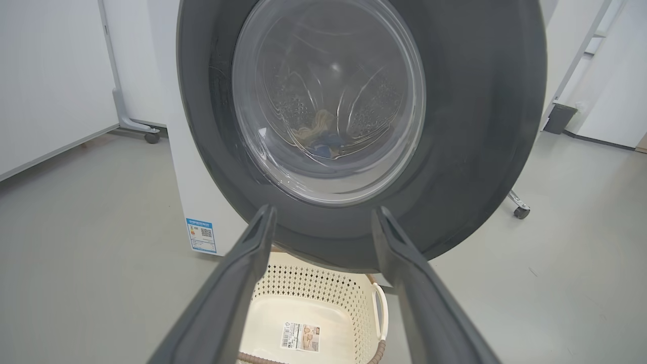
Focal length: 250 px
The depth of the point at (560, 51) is ninety-one centimetres.
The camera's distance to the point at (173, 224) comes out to seventy-eight centimetres.
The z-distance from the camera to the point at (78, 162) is one hundred one centimetres.
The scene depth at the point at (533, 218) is one hundred ten centimetres.
